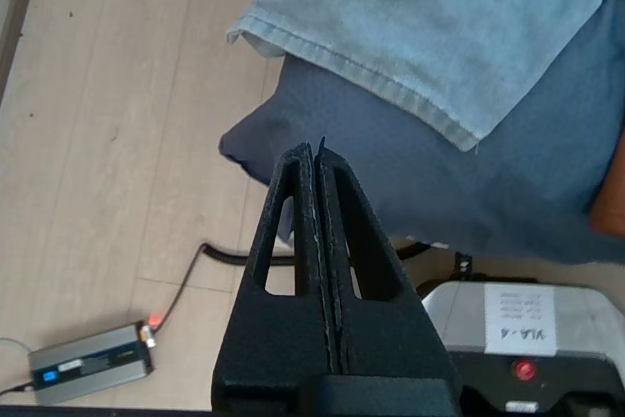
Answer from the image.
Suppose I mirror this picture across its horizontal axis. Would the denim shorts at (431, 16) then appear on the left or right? Right.
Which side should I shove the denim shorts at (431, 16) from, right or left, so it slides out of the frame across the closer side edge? Left.
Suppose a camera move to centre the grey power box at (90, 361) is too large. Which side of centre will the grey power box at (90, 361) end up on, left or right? Right.
